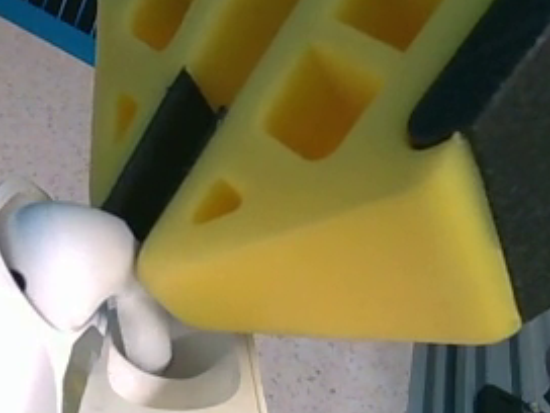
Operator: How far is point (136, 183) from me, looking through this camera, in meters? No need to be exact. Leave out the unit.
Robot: 0.09
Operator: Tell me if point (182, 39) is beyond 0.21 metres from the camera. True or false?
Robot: false
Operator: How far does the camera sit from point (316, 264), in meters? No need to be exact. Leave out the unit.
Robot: 0.08
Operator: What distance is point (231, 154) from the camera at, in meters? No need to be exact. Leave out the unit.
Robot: 0.08
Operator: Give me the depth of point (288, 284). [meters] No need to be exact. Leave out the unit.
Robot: 0.08
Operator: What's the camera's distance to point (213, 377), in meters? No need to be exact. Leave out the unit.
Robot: 0.09
